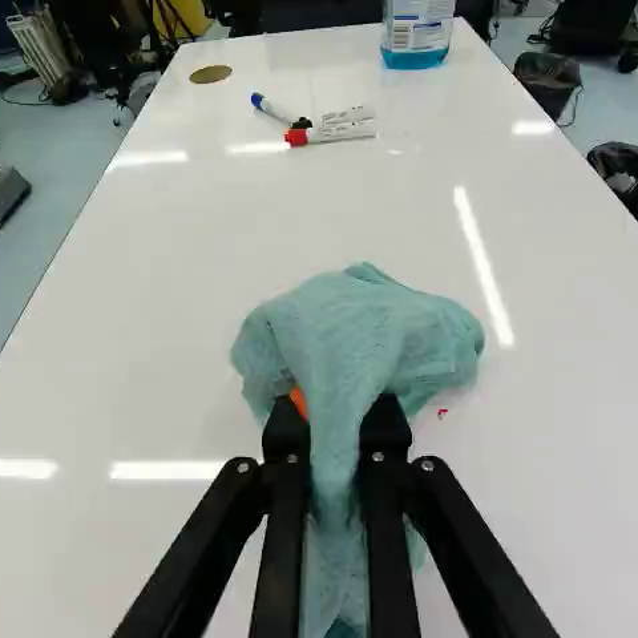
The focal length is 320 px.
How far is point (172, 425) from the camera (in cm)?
22.6
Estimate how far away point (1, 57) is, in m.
3.077
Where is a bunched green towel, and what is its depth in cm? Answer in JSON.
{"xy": [354, 338], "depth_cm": 15.9}
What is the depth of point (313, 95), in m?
0.499
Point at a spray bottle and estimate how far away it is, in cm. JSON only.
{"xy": [418, 33], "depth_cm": 48.6}
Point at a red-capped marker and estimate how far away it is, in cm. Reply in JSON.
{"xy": [332, 133], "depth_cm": 41.2}
